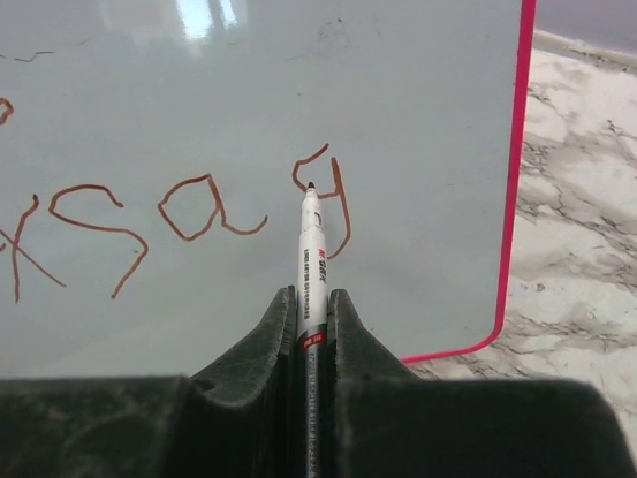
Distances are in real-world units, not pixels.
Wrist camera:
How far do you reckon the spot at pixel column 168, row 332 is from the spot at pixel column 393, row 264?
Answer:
14.8 cm.
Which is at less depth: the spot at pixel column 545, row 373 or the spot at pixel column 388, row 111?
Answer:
The spot at pixel column 388, row 111.
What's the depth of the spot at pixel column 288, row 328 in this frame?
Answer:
10.9 cm.
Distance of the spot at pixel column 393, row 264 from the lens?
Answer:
25.7 cm.
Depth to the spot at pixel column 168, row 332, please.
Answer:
28.8 cm.
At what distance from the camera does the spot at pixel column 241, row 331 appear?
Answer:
28.3 cm.
